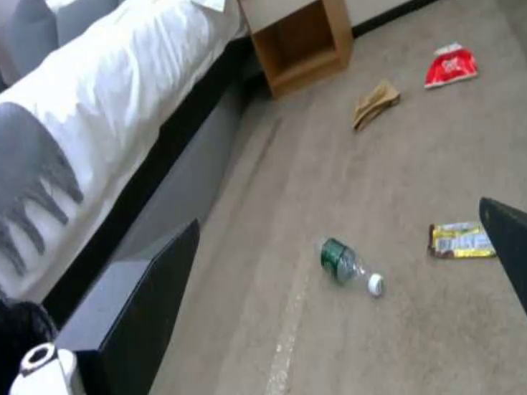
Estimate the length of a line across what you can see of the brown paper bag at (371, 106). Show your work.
Real size ≈ 17.0 cm
Opposite edges: (353, 121), (394, 88)
Size in pixels = sqrt((394 - 353)^2 + (121 - 88)^2) = 53 px
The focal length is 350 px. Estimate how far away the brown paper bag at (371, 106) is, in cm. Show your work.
Distance from the camera = focal length * real size / size in pixels = 350 * 17.0 / 53 = 112.3 cm
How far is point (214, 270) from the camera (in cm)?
105.2
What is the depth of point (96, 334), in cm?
7.4
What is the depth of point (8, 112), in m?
0.777
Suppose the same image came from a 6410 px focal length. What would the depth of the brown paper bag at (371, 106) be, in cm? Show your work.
Distance from the camera = focal length * real size / size in pixels = 6410 * 17.0 / 53 = 2056.0 cm
